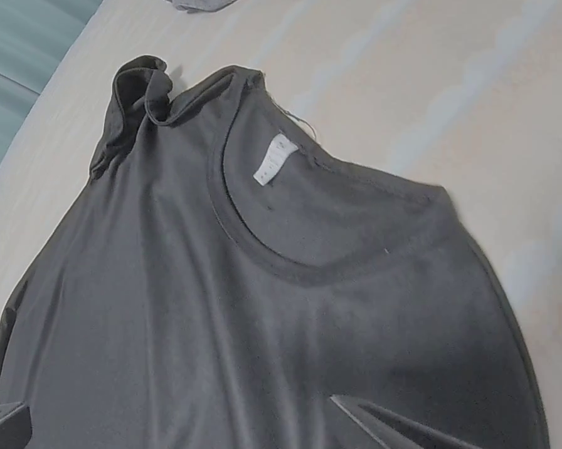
[INFO] the point at <92, 424> depth: 19.6 cm
[INFO] the point at <94, 203> distance from viewpoint: 30.6 cm
[INFO] the point at <295, 410> to the point at <455, 140> dist: 14.2 cm
[INFO] depth order the point at <330, 17> vs the point at <455, 140> - farther: the point at <330, 17>
